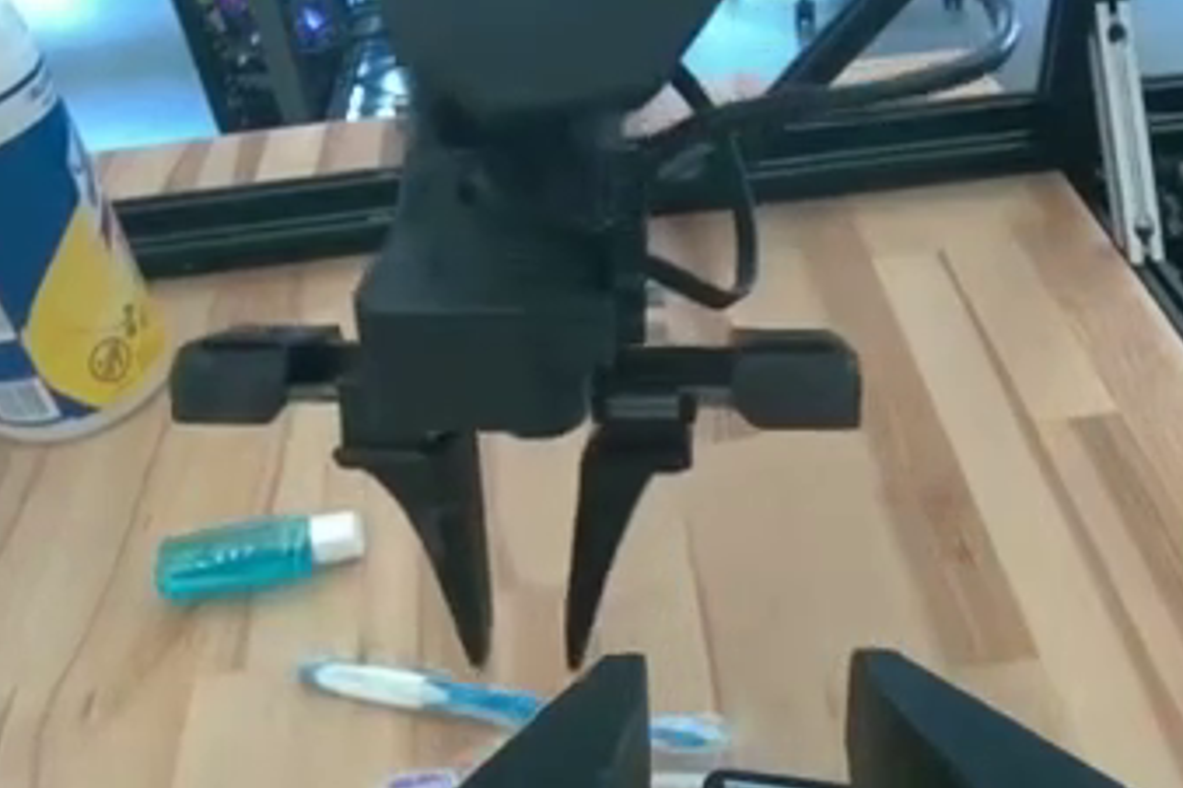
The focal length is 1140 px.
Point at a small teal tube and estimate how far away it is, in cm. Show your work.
Pixel: (246, 558)
Endpoints: (155, 575), (361, 534)
Apparent size = sqrt((361 - 155)^2 + (575 - 534)^2) = 210 px
Real size: about 9.3 cm
Depth = focal length * real size / apparent size = 1140 * 9.3 / 210 = 50.5 cm
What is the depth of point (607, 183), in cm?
27.5
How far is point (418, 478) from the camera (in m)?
0.301
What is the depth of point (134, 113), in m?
2.654
